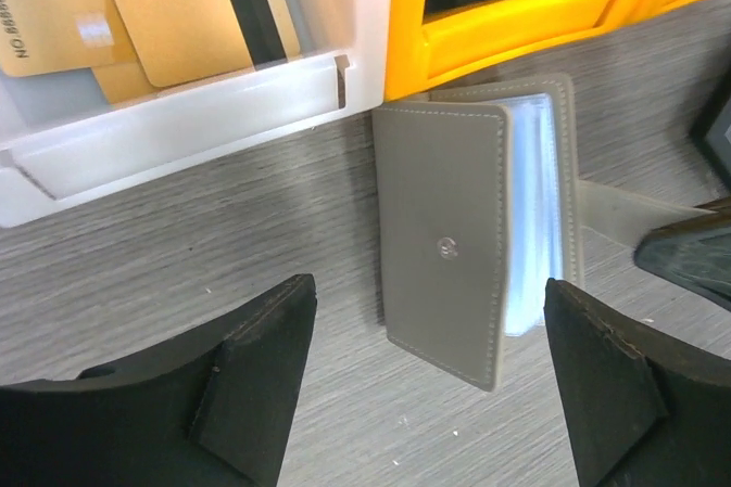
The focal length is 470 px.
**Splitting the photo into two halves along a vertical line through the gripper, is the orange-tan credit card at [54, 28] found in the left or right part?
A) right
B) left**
B

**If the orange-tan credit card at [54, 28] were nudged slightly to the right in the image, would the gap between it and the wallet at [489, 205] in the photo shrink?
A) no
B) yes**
B

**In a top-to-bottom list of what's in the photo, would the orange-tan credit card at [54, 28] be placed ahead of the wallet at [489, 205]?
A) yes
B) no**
A

